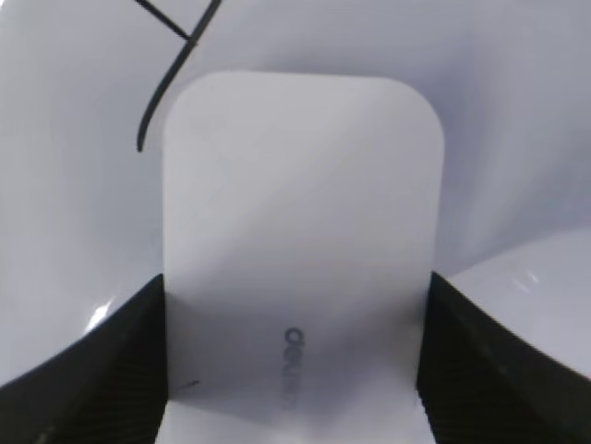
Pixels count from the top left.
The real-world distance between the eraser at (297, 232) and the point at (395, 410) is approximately 2 inches.
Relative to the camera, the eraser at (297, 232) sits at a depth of 4 inches.
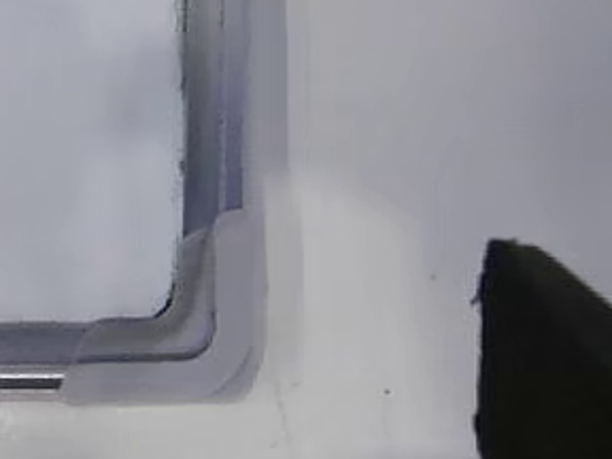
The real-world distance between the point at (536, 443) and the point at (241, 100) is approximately 8 inches.
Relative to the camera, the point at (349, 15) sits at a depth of 12 inches.
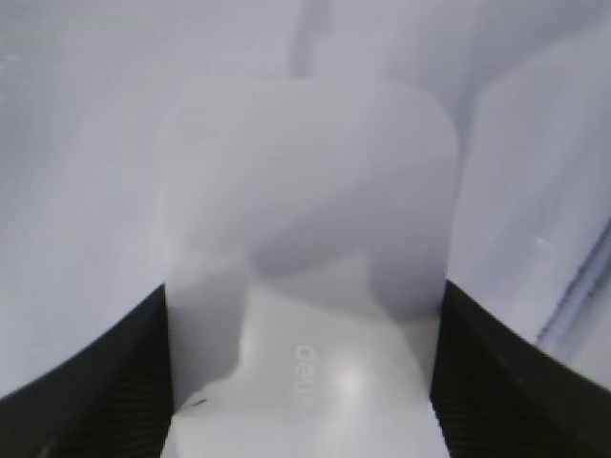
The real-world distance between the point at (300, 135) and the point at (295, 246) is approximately 1 inch.
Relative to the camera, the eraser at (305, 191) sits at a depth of 4 inches.
